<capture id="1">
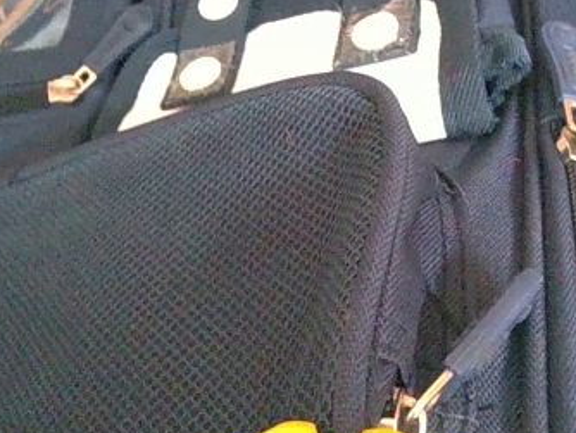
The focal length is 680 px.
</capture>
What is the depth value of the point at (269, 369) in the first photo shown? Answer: 12.5 centimetres
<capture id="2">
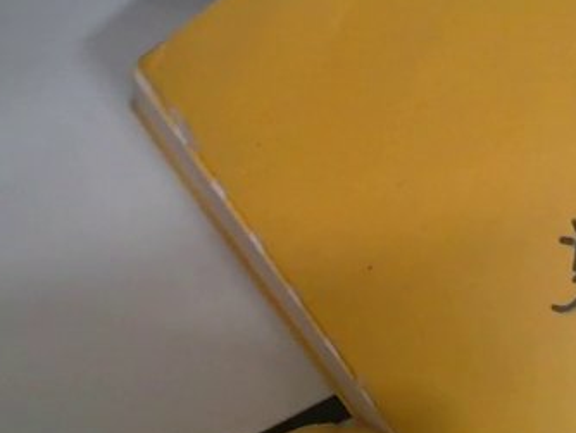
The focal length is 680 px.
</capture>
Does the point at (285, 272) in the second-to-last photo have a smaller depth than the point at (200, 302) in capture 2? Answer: Nope
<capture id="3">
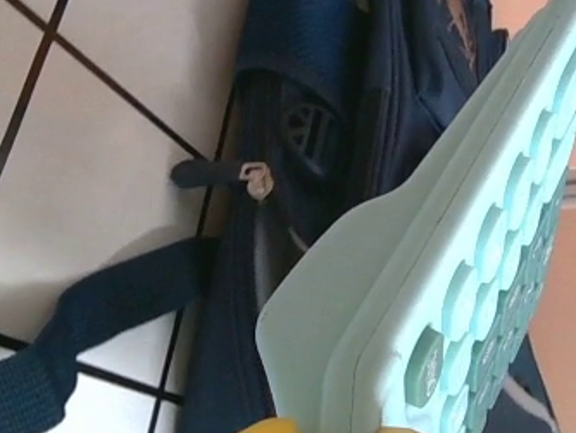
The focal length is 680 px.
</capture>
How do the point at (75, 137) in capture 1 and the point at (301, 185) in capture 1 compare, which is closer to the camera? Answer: The point at (301, 185) in capture 1
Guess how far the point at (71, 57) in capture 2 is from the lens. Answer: 9.1 centimetres
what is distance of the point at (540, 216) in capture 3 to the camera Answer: 15.6 centimetres
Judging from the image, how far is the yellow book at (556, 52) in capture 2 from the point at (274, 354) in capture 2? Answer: 5.3 centimetres
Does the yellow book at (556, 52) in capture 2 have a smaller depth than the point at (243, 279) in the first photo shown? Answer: Yep
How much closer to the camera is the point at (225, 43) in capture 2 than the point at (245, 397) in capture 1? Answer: 4.8 centimetres
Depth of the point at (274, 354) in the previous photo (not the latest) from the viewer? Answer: 9.2 centimetres
